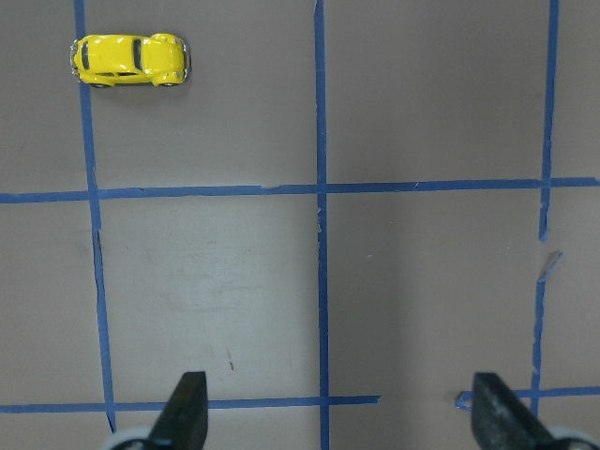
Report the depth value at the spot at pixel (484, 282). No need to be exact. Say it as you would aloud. forty-eight centimetres
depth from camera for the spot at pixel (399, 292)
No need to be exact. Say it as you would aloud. forty-eight centimetres
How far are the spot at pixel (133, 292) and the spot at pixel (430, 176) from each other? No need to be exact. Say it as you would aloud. thirty-five centimetres
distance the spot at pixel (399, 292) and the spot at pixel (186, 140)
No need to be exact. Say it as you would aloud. twenty-eight centimetres
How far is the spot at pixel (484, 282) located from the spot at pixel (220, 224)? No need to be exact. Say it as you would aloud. thirty centimetres
